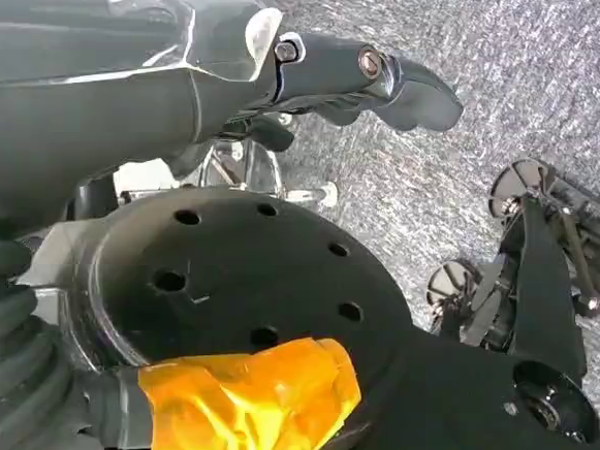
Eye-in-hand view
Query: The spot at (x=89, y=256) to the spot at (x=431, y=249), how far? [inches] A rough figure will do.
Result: 15in
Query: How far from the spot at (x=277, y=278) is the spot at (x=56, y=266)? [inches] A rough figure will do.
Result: 2in
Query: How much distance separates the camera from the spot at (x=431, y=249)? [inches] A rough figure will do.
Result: 17in
